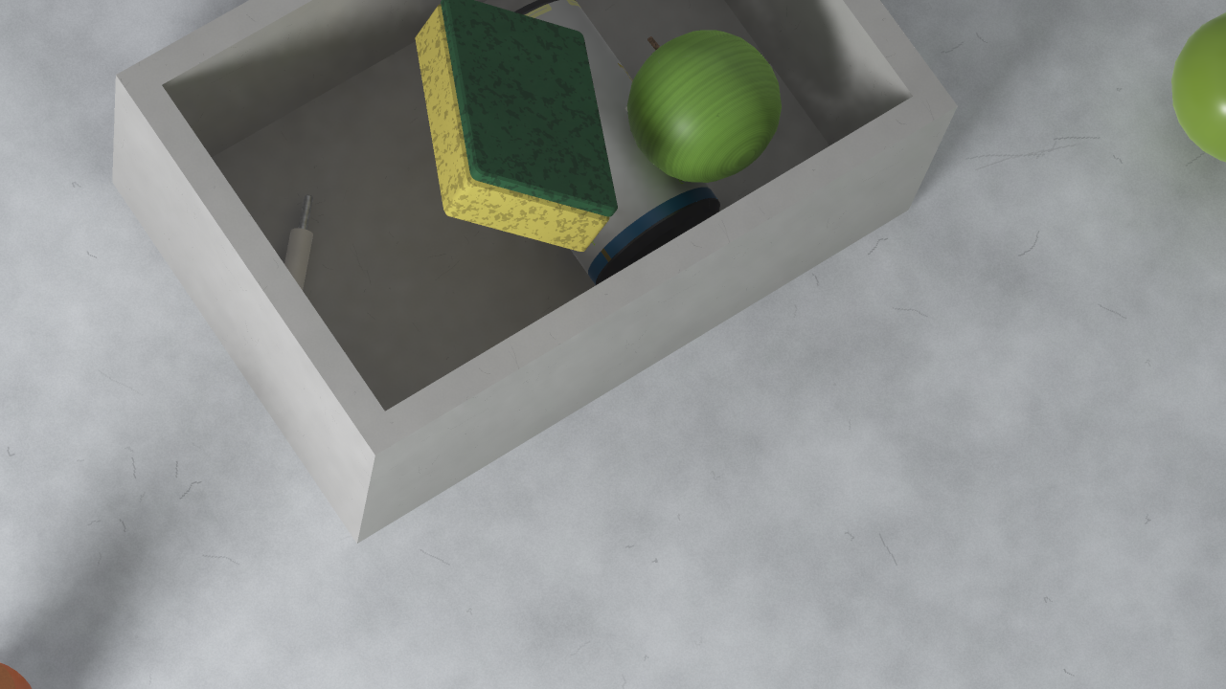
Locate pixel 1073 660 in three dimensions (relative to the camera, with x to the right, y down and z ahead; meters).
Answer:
(0.203, 0.140, 1.999)

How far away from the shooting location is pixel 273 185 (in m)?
2.030

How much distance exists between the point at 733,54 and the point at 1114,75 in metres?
0.237

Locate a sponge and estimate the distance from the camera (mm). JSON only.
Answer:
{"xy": [515, 123], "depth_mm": 1909}

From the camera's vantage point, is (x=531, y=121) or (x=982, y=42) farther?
(x=982, y=42)

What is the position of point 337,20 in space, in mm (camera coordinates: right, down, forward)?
(-120, -141, 1976)

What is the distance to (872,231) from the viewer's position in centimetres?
205.7

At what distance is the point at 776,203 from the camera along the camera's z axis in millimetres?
1927

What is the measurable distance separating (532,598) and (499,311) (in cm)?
13.3

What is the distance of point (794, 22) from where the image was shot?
6.648 feet

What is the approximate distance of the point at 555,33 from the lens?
1964 millimetres

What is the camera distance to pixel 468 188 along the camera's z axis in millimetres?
1883

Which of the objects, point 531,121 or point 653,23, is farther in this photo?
point 653,23

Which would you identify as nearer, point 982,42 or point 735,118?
point 735,118

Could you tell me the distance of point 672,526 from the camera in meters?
1.999

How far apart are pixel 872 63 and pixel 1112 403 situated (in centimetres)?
19.9

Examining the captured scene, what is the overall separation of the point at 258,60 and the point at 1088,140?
39.5cm

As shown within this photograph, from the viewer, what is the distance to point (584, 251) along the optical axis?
199.2 cm
